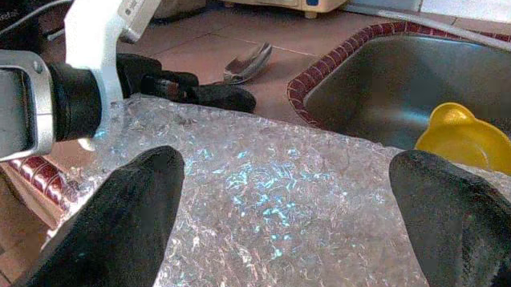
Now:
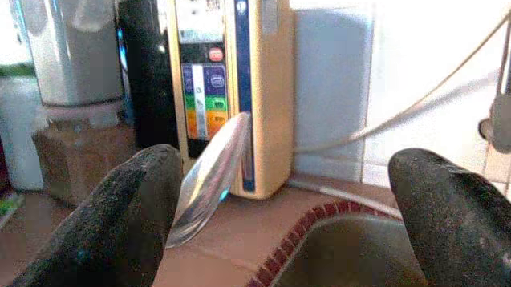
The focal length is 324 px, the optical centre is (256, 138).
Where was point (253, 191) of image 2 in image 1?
[315, 4]
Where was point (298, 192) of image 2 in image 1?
[355, 15]
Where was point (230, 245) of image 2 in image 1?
[296, 44]
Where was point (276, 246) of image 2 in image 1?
[338, 45]
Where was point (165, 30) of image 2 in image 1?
out of view
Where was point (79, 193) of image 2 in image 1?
hidden
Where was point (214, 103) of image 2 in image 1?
out of view
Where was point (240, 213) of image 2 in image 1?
[301, 26]
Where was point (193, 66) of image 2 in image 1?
out of view
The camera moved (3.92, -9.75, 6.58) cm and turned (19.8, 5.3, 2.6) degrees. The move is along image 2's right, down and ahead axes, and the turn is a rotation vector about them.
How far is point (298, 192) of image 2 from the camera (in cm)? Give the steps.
In image 1: (355, 15)
Lens distortion: small
With the camera's turn undone = (355, 15) rotated by (-19.8, -5.3, -2.6) degrees = (315, 130)
Shift in y = 130 - 192 = -62 px
Pixels from centre = 130 - 138 = -8 px
Depth = (focal length * move down - pixels from centre * move ahead) / shift = (324 * (-9.75) - (-8) * 6.58) / (-62) = (-3159 - (-52.64)) / (-62) = -3106.36 / (-62) = 50.1 cm
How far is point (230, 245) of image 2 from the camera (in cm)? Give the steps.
In image 1: (296, 44)
Lens distortion: small
With the camera's turn undone = (296, 44) rotated by (-19.8, -5.3, -2.6) degrees = (263, 158)
Shift in y = 158 - 245 = -87 px
Pixels from centre = 158 - 138 = 20 px
Depth = (focal length * move down - pixels from centre * move ahead) / shift = (324 * (-9.75) - 20 * 6.58) / (-87) = (-3159 - 131.6) / (-87) = -3290.6 / (-87) = 37.8 cm
